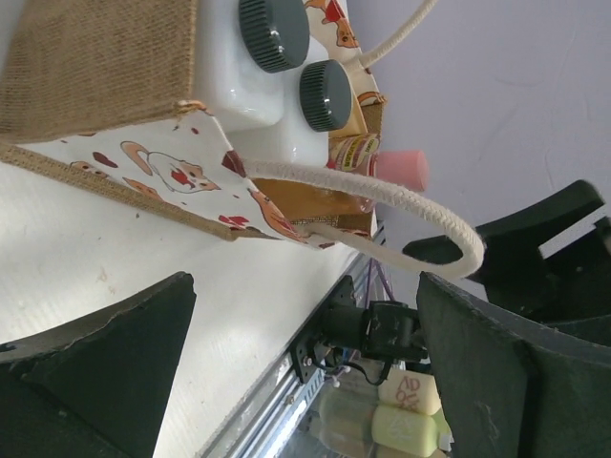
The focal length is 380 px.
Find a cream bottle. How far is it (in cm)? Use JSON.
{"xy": [408, 390], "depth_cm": 76.0}
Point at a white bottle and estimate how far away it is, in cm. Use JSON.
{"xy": [251, 40], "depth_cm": 14.9}
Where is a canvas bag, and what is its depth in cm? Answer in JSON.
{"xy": [96, 85], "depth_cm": 17.4}
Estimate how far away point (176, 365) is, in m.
0.13
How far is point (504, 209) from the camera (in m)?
0.68
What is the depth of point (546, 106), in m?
0.59
